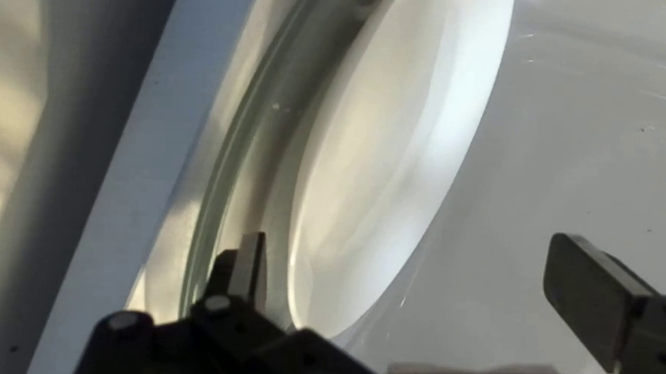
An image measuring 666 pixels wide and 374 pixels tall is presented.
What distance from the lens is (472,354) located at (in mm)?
370

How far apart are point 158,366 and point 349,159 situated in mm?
130

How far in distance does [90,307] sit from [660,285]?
329mm

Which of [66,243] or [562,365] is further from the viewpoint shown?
[562,365]

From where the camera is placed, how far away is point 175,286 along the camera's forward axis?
16.1 centimetres

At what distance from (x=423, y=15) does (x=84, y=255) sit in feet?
0.525

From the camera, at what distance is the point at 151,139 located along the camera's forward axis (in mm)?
152

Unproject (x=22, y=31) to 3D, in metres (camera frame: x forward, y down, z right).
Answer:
(0.131, -0.041, -0.082)

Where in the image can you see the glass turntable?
(272, 119)

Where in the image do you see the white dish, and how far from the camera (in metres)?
(384, 126), 0.236 metres

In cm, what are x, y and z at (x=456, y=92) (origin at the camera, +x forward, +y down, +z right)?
(27.8, -5.0, 6.5)

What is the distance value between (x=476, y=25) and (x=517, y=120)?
13.5 centimetres

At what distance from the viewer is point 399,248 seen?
0.288 meters

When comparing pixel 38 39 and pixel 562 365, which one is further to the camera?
pixel 562 365

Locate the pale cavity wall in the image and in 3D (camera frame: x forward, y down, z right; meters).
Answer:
[640, 141], at (0.340, -0.029, 0.195)

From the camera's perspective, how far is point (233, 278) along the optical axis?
0.427 ft

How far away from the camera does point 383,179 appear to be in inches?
10.11

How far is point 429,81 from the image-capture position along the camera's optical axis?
256mm

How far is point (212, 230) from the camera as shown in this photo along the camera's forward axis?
162 millimetres

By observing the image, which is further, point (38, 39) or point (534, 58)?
point (534, 58)
